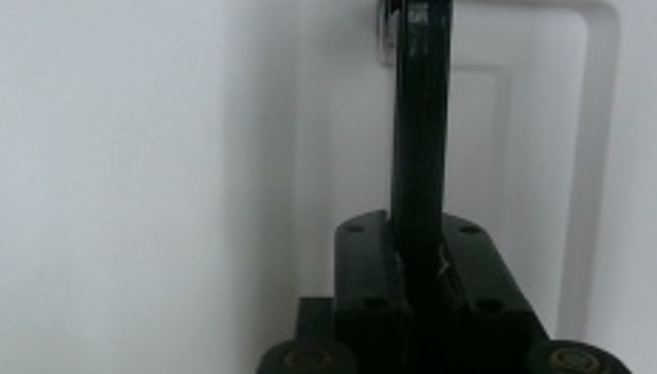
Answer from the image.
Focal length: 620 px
Let me know the depth of pixel (375, 321). Answer in a sentence. The depth is 78 mm.
Order pixel (287, 372) and pixel (446, 270) by distance to the camera: which is closest? Answer in a sentence. Pixel (287, 372) sits closer.
How far away from the viewer does pixel (383, 273) sit? Answer in a sentence. The camera is 88 mm from pixel (383, 273).
Kindly provide the distance between pixel (383, 273) and pixel (375, 267). Tell me briefly. roughly 2 mm
Estimate, in the real 3D scene, the distance from pixel (508, 301) to pixel (414, 211). Tell me briefly. Straight line: 20 mm.
So how far away from us is pixel (414, 211) in this picture? Answer in a sentence. Its depth is about 93 mm.
Now find how far pixel (287, 372) is from pixel (446, 270). Answer in a sentence. It's about 31 mm.
Along the viewing direction, how far away is pixel (508, 301)? Answer in a sentence. It's roughly 80 mm from the lens.
